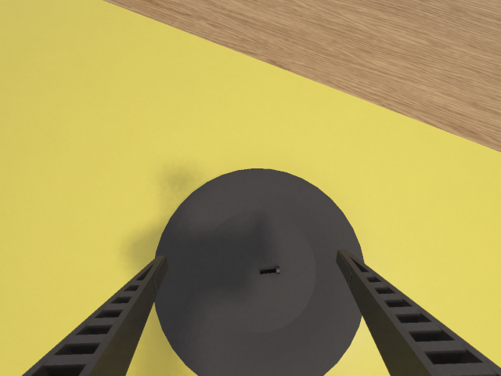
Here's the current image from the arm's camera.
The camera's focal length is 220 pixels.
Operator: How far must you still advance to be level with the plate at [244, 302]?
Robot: Around 0.094 meters to go.
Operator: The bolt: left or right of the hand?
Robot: Pretty sure it's right.
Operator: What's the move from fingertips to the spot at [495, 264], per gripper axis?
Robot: Move the gripper 0.310 meters right, 0.109 meters down and 0.111 meters forward.
